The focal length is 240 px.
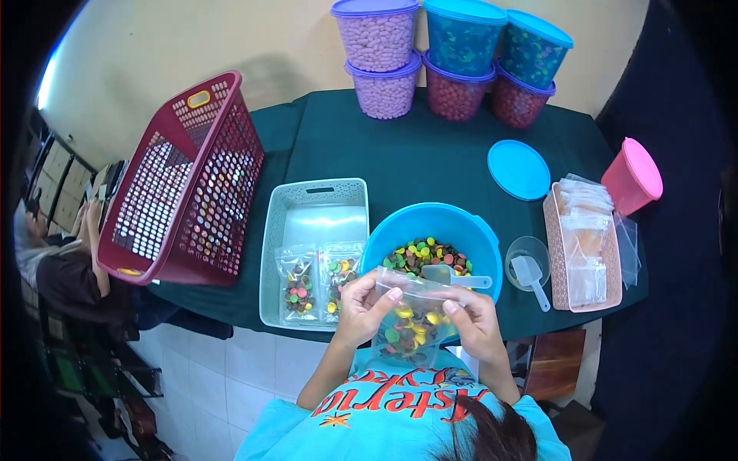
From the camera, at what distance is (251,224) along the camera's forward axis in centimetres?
58.9

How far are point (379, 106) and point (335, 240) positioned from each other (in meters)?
0.403

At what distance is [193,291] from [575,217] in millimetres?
1008

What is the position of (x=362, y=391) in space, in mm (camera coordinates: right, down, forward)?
(-14, 190, 216)

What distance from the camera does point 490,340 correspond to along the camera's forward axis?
20.6cm

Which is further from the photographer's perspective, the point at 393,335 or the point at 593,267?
the point at 593,267

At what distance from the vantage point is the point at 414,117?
0.666 metres

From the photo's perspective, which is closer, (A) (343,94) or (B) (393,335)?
(B) (393,335)

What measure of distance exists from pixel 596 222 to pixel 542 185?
0.632 feet

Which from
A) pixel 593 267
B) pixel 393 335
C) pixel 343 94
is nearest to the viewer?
pixel 393 335

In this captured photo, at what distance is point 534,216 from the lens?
0.513 meters

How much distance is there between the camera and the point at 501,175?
21.81 inches

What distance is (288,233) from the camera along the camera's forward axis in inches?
21.99

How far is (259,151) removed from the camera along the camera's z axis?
0.645m

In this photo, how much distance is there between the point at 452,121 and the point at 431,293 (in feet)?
1.944

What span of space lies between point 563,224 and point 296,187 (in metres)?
0.636

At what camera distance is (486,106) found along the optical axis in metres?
0.625

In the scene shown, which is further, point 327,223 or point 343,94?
point 343,94

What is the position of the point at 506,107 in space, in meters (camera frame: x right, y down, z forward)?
(0.399, -0.351, 0.570)

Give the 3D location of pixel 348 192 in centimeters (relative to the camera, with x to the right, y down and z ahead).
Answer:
(-6.2, -7.2, 54.7)

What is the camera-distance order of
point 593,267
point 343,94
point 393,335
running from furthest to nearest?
point 343,94
point 593,267
point 393,335

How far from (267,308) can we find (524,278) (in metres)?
0.556

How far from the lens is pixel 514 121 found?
591 mm
